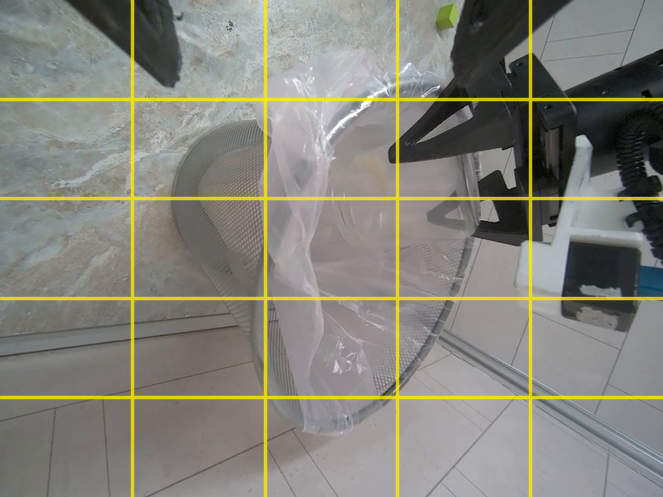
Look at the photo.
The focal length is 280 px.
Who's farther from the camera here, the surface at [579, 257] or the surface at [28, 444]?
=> the surface at [28, 444]
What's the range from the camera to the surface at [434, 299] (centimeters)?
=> 31.8 cm
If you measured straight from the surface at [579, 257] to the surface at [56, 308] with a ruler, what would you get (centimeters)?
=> 48.0 cm
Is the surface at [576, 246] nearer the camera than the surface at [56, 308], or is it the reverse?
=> the surface at [576, 246]
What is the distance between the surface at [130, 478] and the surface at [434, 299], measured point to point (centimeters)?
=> 32.3 cm
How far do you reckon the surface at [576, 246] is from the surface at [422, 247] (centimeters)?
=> 15.9 cm
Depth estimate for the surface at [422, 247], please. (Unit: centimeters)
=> 32.0 cm
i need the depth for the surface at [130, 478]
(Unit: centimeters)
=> 24.0 cm
